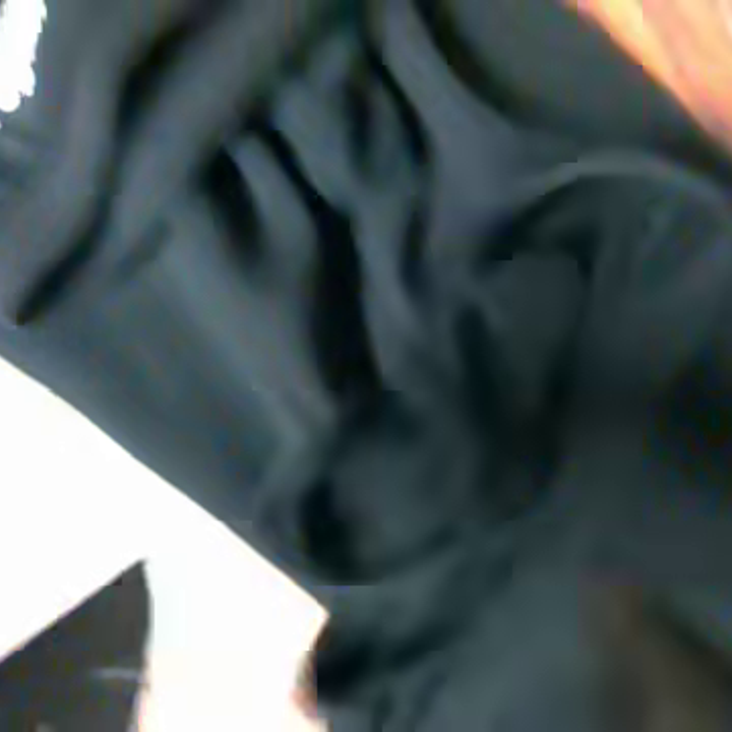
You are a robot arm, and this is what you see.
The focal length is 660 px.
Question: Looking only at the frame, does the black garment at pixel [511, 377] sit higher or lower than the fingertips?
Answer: higher

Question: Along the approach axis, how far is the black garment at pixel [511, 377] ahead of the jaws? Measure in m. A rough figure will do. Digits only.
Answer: 0.07

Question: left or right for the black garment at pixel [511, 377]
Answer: right

